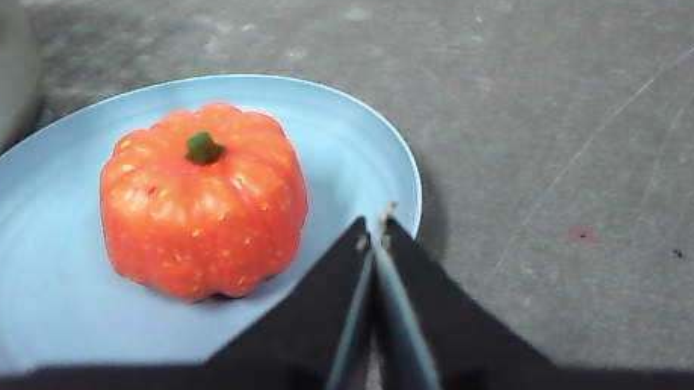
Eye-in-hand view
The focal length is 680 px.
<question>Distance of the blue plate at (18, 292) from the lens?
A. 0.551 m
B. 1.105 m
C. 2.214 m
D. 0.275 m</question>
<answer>D.</answer>
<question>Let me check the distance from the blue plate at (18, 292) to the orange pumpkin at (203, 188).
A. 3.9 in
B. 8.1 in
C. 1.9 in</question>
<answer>A.</answer>
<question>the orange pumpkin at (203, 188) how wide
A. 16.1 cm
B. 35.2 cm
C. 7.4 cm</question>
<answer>C.</answer>
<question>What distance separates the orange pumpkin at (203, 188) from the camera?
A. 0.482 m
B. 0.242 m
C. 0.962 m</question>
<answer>B.</answer>
